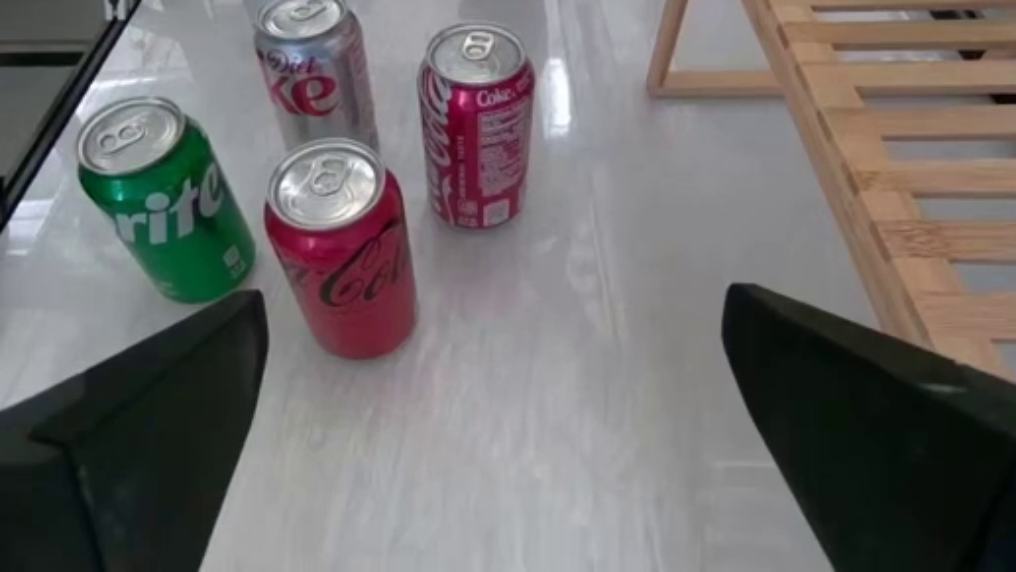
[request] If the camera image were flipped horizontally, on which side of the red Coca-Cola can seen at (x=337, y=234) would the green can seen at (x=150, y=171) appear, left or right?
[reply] Right.
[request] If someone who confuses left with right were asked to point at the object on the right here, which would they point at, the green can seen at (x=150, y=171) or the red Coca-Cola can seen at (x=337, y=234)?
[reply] The green can.
